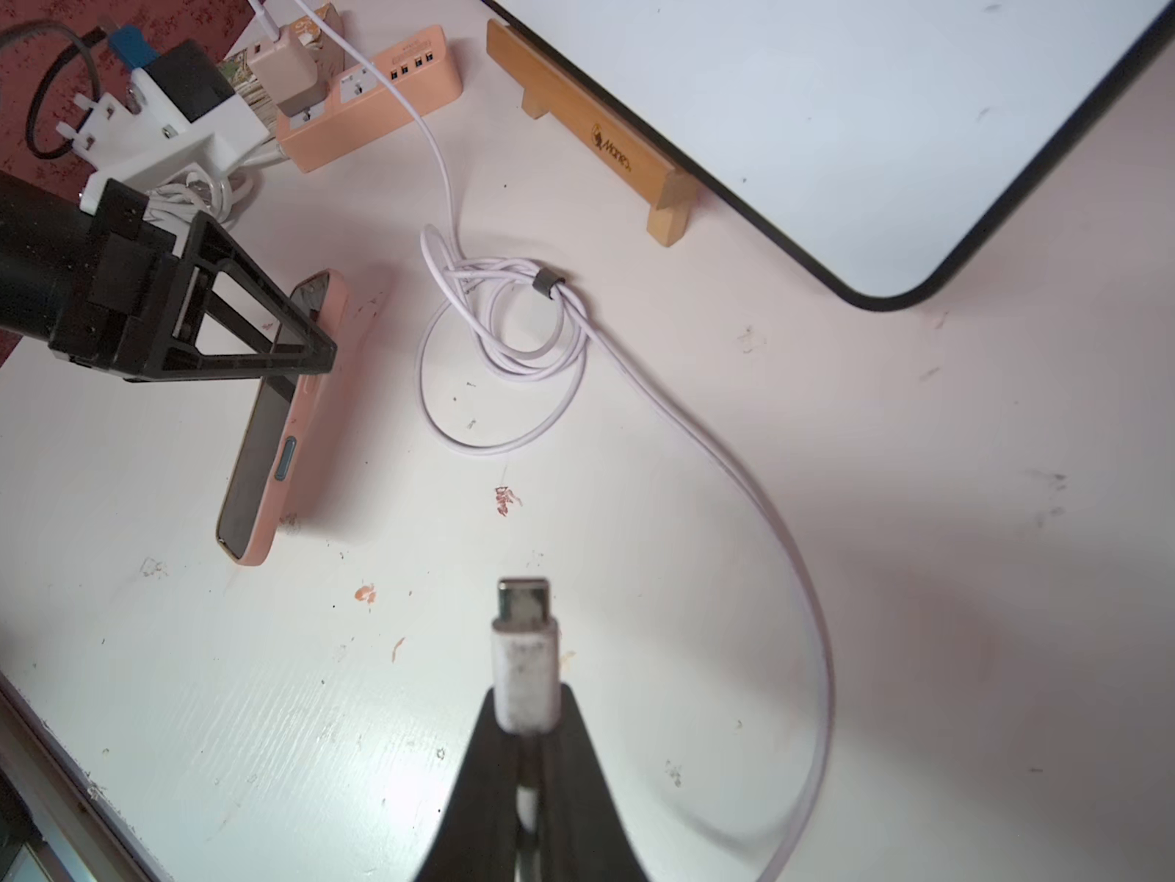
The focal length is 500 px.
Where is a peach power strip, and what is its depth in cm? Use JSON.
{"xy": [358, 115], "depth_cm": 40.9}
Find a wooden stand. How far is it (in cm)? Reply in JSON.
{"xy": [554, 93], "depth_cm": 29.5}
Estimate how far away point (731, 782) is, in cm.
20.0
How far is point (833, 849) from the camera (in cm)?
18.4
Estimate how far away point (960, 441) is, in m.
0.218
